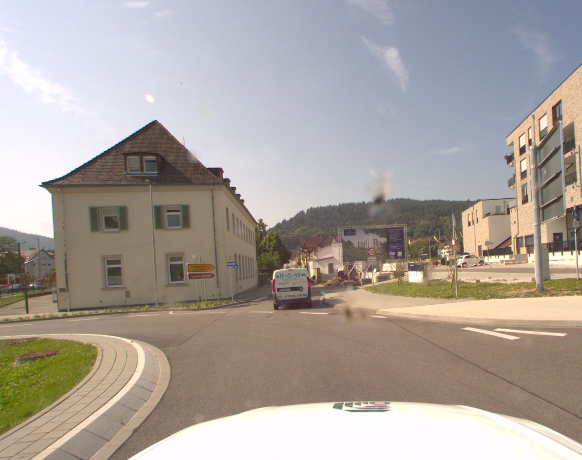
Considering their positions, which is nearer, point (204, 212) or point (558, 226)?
point (204, 212)

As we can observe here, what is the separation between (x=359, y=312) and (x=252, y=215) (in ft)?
111

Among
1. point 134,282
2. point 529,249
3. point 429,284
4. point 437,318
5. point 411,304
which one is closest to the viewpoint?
point 437,318

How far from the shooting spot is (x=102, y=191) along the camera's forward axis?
2811 centimetres

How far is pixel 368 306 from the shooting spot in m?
12.4

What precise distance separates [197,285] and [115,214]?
295 inches

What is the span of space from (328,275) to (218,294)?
35.9 meters

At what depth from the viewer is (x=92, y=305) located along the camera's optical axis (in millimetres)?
27501

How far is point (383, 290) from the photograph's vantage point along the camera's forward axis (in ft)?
58.3

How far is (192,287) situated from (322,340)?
21.5 metres

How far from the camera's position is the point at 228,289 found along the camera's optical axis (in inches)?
1103

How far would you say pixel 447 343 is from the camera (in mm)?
6308

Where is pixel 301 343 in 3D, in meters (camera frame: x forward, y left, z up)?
(7.23, -0.24, -2.35)

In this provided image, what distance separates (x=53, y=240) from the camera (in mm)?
27840

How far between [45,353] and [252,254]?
38.0m

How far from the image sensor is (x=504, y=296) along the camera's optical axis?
11.3 meters

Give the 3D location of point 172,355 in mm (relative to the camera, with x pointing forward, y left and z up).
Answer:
(6935, 2161, -2349)

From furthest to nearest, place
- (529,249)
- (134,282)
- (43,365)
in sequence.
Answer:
(529,249) > (134,282) > (43,365)

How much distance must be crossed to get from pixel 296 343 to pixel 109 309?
19749 mm

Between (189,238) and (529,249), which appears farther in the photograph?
(529,249)

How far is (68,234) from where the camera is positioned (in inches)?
1099

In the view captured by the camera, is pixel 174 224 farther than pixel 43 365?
Yes

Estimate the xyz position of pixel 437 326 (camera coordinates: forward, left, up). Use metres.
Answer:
(8.03, -3.62, -2.35)
